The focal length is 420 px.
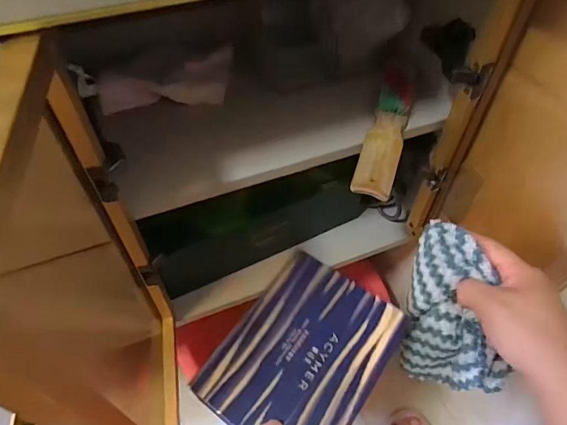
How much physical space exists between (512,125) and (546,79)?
65 millimetres

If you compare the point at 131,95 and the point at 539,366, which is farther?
the point at 131,95

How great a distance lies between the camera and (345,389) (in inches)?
12.28

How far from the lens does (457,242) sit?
34.3cm

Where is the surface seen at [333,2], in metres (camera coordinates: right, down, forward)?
(0.056, -0.234, 0.464)

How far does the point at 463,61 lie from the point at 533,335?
280mm

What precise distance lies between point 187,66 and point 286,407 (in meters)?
0.383

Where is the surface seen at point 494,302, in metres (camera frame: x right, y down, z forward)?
(0.152, 0.065, 0.299)

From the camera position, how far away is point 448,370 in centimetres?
37.6

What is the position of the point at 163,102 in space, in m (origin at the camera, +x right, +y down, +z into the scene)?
(-0.138, -0.126, 0.478)

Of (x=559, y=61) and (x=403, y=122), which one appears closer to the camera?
(x=559, y=61)

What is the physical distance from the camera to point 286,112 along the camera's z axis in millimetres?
505

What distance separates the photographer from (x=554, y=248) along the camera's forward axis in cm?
43.8

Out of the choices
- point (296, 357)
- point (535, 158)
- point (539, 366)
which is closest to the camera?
point (539, 366)

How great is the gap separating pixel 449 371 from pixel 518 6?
32.6 centimetres

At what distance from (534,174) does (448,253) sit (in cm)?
17.3

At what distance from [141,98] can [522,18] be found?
0.385m

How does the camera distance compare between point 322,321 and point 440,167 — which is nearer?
point 322,321

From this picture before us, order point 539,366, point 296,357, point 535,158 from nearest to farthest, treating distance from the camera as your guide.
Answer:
point 539,366, point 296,357, point 535,158

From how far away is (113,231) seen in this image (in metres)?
0.362

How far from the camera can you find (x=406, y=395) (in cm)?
76.3

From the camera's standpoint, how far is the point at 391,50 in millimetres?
475

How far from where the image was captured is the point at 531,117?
425 millimetres
